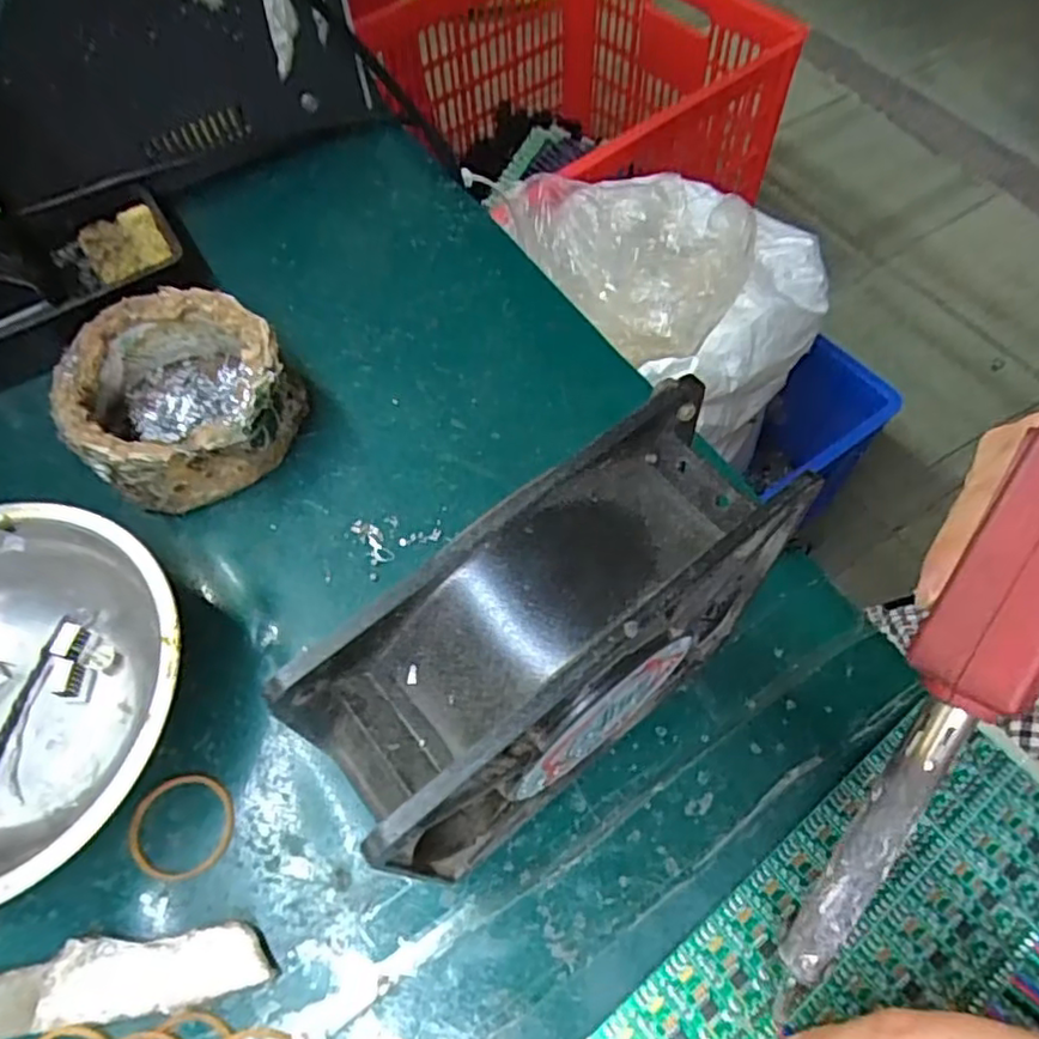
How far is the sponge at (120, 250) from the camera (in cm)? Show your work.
Opposite edges: (88, 266), (166, 233)
Physical span ≈ 4.1 cm
Apparent span = √((166 - 88)² + (266 - 233)²) = 85 px
Focal length ≈ 730 px
Distance = focal length × physical span / apparent span = 730 × 4.1 / 85 = 35.2 cm
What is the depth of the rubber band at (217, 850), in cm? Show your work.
Opposite edges: (180, 775), (180, 882)
Physical span ≈ 3.5 cm
Apparent span = 882 - 775 = 107 px
Distance = focal length × physical span / apparent span = 730 × 3.5 / 107 = 23.9 cm
